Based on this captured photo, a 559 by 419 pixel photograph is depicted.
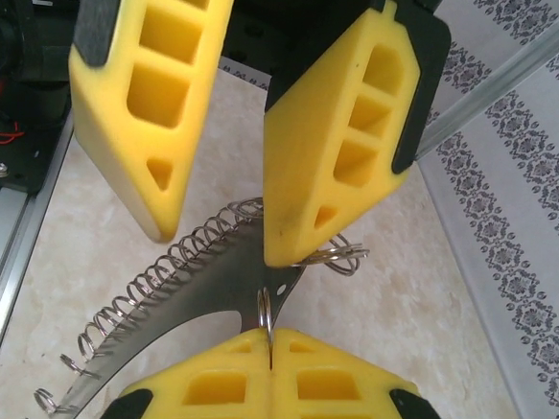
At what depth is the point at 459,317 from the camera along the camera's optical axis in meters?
0.659

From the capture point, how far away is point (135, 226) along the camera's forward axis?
1.315 ft

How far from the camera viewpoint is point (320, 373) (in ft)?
0.235

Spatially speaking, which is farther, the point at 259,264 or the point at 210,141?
the point at 210,141

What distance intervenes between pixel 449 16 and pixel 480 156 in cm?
30.2

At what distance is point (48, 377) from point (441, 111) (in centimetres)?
89.3

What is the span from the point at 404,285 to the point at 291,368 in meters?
0.588

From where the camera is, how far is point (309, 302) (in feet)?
1.588

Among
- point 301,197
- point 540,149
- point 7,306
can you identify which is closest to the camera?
point 301,197

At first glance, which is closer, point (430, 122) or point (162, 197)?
point (162, 197)

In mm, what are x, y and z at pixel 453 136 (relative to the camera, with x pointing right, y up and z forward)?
(412, 173, 898)

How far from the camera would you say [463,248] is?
0.791m

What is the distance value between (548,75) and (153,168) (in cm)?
91.2

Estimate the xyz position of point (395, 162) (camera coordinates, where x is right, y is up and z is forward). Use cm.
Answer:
(2.8, 1.2, 9.3)

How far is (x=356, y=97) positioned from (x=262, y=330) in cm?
5.8

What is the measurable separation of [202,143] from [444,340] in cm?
48.1

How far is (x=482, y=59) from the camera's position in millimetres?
778

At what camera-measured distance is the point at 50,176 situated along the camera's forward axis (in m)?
0.379

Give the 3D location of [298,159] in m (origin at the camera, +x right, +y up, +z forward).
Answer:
(0.005, 0.013, 0.097)

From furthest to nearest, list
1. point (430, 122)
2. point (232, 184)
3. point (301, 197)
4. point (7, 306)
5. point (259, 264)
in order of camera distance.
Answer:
1. point (430, 122)
2. point (232, 184)
3. point (7, 306)
4. point (259, 264)
5. point (301, 197)

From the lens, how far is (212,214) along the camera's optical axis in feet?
1.549

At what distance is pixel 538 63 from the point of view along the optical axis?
762 mm

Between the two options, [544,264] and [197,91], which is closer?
[197,91]
